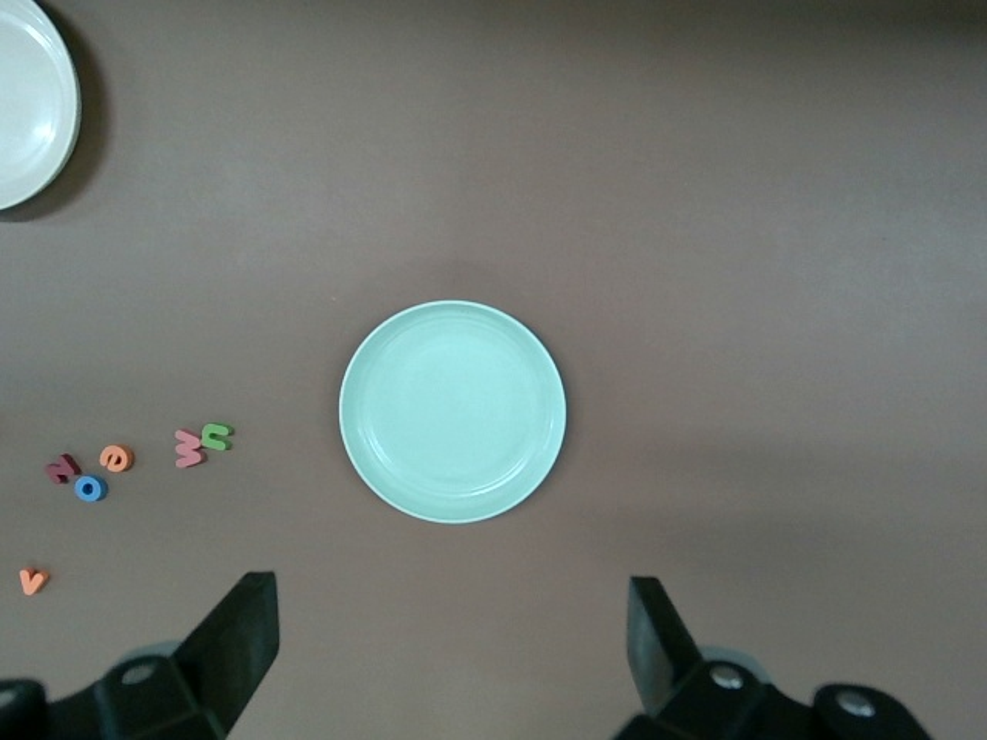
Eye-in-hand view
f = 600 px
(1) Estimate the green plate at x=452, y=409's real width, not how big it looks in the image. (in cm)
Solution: 20.0
